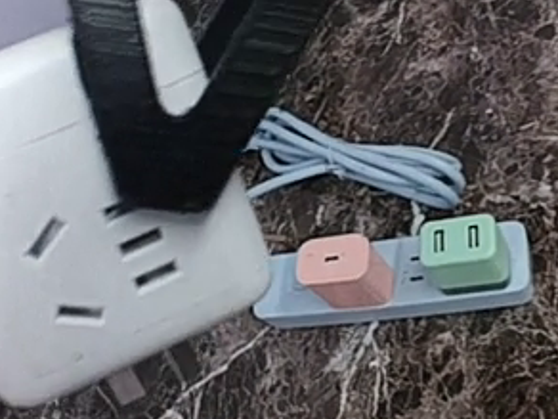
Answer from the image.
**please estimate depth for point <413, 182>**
0.399 m.

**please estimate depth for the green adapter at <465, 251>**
0.315 m.

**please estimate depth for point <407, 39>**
0.505 m.

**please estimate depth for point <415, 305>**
0.368 m.

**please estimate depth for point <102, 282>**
0.102 m.

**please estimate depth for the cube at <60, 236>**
0.098 m.

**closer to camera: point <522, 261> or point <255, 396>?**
Point <522, 261>.

